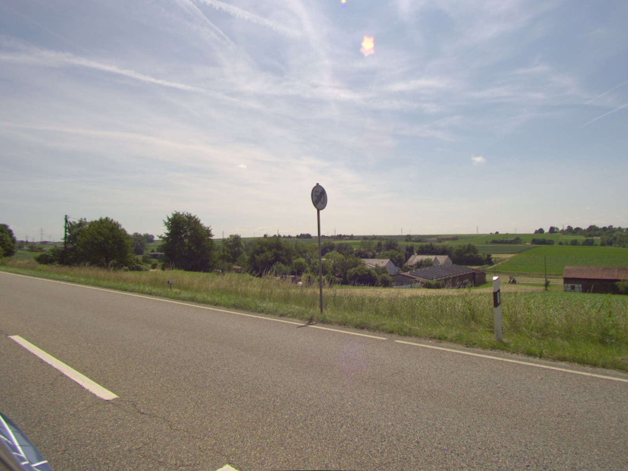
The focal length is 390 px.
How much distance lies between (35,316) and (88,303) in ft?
7.46

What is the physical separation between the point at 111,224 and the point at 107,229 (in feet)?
6.91

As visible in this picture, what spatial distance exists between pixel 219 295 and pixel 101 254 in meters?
54.3

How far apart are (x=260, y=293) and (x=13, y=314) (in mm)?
6565

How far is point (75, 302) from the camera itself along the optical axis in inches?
442

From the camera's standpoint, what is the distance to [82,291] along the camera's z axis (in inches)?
582

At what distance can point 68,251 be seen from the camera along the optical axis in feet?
230

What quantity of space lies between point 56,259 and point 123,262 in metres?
14.8

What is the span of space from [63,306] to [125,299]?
1980 millimetres

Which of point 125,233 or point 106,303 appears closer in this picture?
point 106,303

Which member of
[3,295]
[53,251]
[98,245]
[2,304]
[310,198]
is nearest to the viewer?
[310,198]

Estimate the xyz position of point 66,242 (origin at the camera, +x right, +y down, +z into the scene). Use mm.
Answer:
(-44405, 1164, 70896)

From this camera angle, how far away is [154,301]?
11664 millimetres

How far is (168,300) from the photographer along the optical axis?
11.8 m

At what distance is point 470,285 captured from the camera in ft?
30.4

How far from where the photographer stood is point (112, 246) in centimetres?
6031

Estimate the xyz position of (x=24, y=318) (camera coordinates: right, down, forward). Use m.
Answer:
(-6.10, 1.69, 8.35)

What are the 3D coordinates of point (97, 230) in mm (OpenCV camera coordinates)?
(-34014, -755, 62104)

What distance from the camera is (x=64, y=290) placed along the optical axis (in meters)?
14.7

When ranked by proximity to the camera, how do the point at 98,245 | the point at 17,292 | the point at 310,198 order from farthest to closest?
1. the point at 98,245
2. the point at 17,292
3. the point at 310,198

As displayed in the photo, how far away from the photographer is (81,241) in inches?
2346

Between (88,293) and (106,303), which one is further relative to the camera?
(88,293)
